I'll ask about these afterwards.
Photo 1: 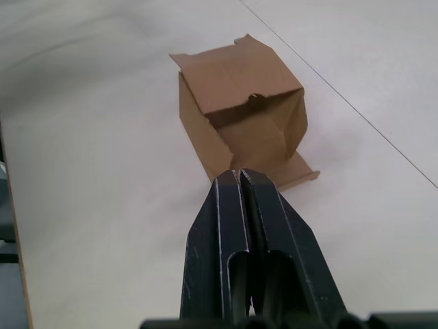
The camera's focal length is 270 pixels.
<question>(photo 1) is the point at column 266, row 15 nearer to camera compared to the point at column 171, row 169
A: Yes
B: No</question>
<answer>B</answer>
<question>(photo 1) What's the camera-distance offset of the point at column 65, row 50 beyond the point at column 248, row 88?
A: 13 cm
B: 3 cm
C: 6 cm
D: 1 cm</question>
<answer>A</answer>
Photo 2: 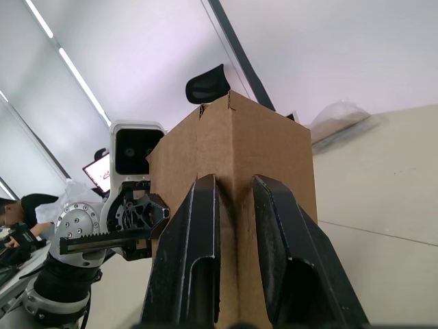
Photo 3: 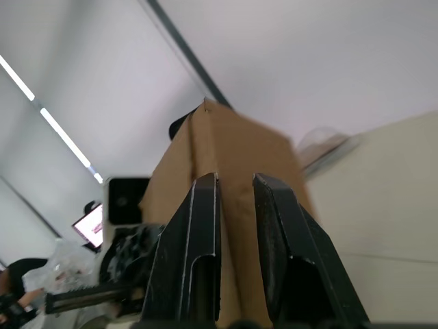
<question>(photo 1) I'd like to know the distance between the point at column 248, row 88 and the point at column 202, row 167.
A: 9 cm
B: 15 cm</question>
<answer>A</answer>
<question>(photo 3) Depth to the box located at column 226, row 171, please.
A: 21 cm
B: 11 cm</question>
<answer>B</answer>
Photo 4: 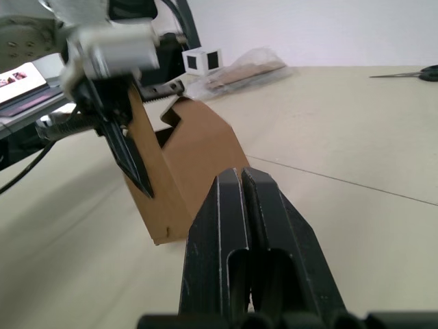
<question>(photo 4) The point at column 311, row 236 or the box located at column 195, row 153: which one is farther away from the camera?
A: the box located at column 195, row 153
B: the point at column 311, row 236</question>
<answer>A</answer>
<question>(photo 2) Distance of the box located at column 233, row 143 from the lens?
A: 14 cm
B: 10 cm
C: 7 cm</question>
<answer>B</answer>
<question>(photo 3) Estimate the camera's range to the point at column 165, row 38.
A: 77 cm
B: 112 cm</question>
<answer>B</answer>
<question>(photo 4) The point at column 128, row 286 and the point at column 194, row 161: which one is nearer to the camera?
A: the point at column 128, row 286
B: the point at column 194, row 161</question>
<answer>B</answer>
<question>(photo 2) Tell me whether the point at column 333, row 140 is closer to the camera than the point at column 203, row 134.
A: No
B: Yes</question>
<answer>A</answer>
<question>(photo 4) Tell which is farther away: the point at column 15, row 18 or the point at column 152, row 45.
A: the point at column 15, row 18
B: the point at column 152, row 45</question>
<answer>A</answer>
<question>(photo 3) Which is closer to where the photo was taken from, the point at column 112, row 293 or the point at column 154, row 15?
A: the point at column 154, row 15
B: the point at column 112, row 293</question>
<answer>B</answer>
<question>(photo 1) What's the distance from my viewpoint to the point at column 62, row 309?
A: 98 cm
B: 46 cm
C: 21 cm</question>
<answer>C</answer>
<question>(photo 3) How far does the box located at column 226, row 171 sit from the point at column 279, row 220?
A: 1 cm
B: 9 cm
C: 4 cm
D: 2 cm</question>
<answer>C</answer>
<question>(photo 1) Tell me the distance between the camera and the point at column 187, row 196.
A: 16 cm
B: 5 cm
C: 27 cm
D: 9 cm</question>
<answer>C</answer>
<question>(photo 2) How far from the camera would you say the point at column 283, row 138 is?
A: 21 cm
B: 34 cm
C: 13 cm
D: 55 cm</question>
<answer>C</answer>
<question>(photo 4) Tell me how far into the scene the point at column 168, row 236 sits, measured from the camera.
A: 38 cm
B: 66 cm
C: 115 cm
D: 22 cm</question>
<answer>D</answer>
